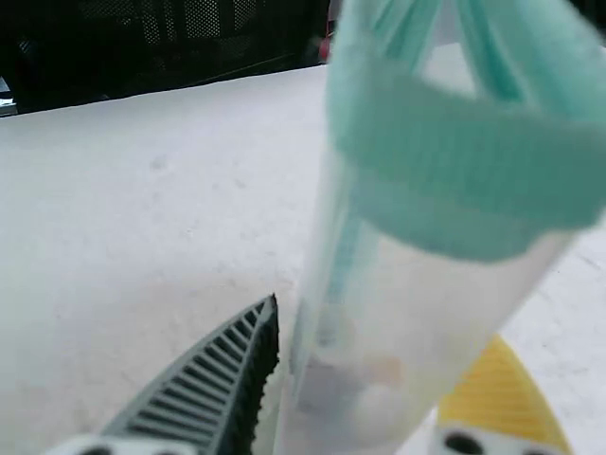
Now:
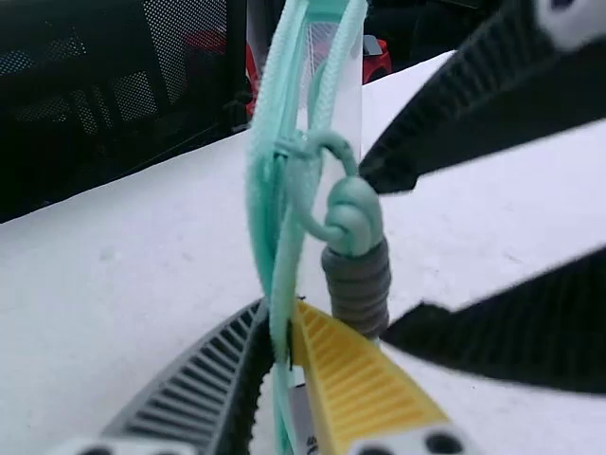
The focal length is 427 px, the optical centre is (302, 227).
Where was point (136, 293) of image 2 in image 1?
[183, 209]
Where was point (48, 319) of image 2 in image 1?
[91, 215]
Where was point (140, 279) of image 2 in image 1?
[189, 195]
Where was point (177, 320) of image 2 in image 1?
[221, 246]
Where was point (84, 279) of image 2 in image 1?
[132, 183]
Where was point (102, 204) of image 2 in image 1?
[160, 111]
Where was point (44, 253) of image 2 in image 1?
[95, 148]
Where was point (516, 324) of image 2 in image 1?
on the gripper
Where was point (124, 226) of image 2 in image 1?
[179, 138]
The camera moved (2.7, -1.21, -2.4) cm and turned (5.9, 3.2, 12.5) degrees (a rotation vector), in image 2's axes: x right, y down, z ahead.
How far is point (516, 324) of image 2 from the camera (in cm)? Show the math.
In image 1: it moves with the camera, so can't triangulate
Estimated depth ≈ 7.5 cm
